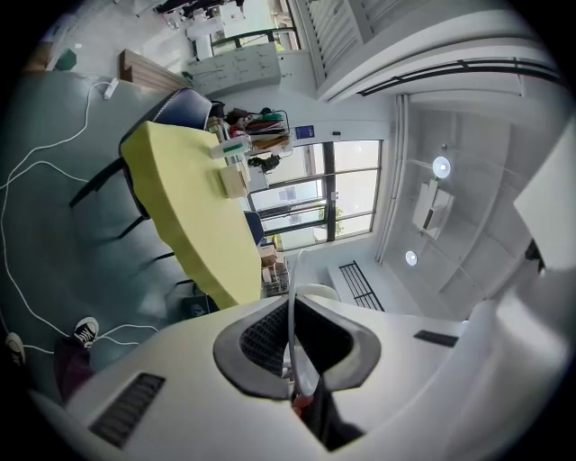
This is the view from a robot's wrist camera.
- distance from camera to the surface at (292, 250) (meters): 5.1
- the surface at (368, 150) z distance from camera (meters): 3.6
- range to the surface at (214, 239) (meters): 0.6
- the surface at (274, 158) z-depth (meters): 2.9
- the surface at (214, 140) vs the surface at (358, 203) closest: surface at (214, 140)
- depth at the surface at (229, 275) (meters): 0.6
